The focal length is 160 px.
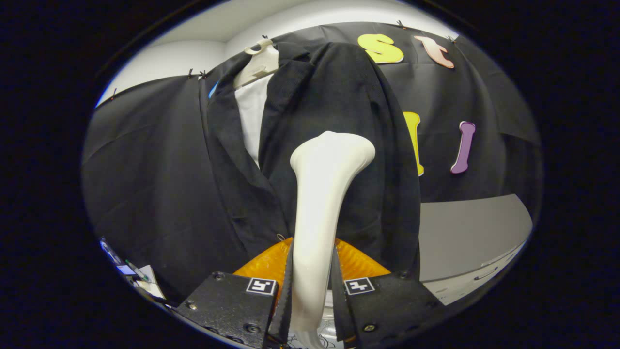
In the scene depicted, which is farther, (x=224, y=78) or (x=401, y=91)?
(x=401, y=91)

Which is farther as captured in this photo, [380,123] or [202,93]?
[202,93]

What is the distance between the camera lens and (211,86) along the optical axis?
67.0 cm

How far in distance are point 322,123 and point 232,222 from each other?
308 millimetres

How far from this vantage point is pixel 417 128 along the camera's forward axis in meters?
0.51

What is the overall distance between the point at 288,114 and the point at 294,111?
1.1cm

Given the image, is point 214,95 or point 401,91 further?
point 401,91

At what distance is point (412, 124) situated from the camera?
0.51m

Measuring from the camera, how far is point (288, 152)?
230 mm

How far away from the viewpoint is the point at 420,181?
585 millimetres

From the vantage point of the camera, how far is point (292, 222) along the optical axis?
0.25m

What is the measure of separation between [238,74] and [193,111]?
0.73 m

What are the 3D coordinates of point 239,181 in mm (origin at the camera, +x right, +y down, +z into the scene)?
(-140, 10, 269)

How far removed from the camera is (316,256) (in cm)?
9.9

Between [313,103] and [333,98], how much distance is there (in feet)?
0.11

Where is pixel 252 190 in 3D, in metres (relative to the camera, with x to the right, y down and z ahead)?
(-0.111, 0.028, 0.262)

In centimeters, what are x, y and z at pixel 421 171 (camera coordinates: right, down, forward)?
(47.1, -2.5, 56.8)

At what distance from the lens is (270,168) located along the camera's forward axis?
244mm

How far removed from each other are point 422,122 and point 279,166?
0.61 meters

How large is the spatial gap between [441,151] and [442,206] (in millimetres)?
343

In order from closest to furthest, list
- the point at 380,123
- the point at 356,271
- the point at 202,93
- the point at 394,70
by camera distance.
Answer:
the point at 356,271 < the point at 380,123 < the point at 394,70 < the point at 202,93

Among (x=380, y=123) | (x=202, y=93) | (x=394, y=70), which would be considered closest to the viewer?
(x=380, y=123)

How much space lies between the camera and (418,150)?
0.54 m
